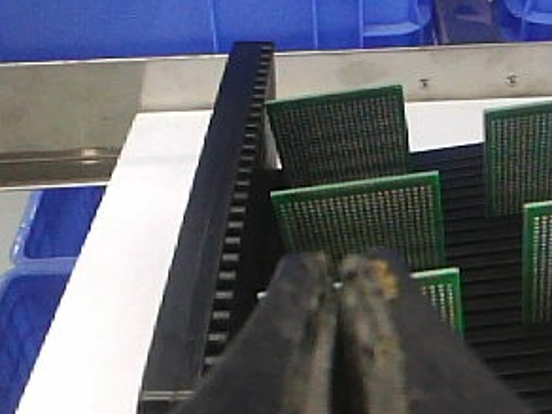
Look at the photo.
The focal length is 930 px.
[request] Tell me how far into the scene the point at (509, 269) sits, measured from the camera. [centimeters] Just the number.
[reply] 37.2
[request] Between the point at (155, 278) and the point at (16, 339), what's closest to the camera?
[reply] point at (155, 278)
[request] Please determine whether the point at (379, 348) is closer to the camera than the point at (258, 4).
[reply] Yes.
